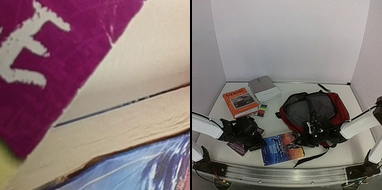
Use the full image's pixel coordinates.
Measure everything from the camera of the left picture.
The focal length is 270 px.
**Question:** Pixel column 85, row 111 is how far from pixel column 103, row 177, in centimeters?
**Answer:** 3.1 cm

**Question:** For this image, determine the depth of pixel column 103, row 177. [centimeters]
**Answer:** 8.5 cm

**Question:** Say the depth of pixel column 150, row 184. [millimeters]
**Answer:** 110 mm

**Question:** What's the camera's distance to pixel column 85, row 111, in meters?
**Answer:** 0.107 m

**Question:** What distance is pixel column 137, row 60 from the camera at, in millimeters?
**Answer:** 121 mm

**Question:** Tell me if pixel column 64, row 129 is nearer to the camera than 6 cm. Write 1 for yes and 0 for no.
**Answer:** 0

